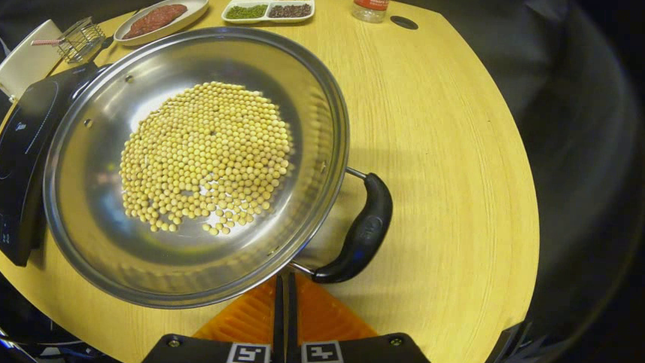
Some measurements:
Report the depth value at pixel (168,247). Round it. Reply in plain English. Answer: Pixel (168,247) appears at a camera distance of 15 cm.
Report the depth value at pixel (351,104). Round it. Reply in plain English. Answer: Pixel (351,104) appears at a camera distance of 24 cm.
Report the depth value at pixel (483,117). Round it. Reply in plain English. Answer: Pixel (483,117) appears at a camera distance of 26 cm.
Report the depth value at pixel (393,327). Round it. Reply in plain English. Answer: Pixel (393,327) appears at a camera distance of 16 cm.
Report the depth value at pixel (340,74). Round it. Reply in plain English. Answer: Pixel (340,74) appears at a camera distance of 26 cm.
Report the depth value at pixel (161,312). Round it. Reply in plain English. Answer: Pixel (161,312) appears at a camera distance of 14 cm.
